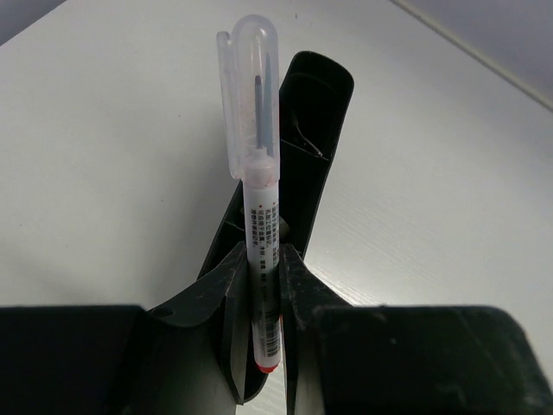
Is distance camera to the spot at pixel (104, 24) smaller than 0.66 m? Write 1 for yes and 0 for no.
1
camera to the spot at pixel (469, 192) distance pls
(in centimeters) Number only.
38.5
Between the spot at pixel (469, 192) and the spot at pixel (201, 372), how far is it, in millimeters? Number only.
403
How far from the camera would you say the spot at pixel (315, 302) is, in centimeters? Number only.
8.2
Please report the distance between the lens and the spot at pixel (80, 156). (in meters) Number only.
0.276
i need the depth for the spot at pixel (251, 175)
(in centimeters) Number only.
10.2
